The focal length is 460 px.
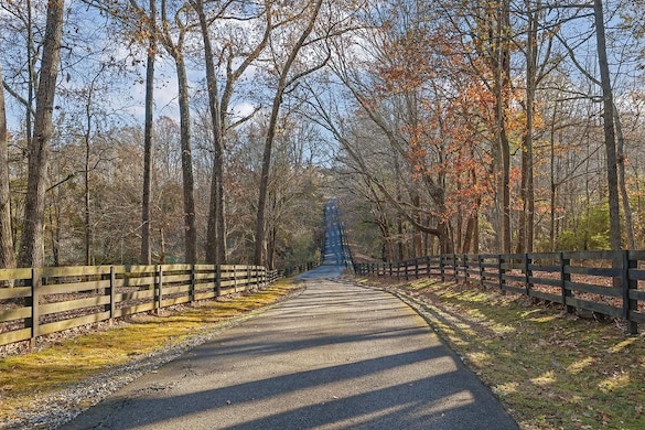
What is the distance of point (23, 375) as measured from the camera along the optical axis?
512 centimetres

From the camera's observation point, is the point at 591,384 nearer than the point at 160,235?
Yes

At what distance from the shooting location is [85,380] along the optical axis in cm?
502

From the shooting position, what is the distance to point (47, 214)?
2904 centimetres

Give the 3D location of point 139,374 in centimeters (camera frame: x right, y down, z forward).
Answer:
(-207, 180, 527)

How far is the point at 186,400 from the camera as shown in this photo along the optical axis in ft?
14.1

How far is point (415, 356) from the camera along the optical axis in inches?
230

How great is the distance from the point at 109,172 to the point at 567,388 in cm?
3251

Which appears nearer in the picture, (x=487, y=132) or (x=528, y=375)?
(x=528, y=375)

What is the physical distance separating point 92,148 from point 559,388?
87.4 ft

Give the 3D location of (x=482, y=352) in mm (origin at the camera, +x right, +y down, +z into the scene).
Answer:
(2119, 1819, 6109)

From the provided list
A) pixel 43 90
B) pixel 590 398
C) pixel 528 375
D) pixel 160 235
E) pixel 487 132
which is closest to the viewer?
pixel 590 398

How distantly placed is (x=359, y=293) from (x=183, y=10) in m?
11.9

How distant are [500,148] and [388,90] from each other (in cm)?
511

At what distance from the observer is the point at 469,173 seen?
21.3 meters

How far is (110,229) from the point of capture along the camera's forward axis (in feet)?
97.6

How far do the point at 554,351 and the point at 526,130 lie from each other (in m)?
11.0

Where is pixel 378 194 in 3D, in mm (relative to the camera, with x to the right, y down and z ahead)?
(3881, -1406, 31987)

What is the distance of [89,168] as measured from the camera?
25756 millimetres

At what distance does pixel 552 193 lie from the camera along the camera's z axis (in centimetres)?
2211

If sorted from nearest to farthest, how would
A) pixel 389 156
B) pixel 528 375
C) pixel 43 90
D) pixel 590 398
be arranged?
1. pixel 590 398
2. pixel 528 375
3. pixel 43 90
4. pixel 389 156

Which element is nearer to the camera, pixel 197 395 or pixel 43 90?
pixel 197 395

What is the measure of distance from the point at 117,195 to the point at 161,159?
6.33 meters
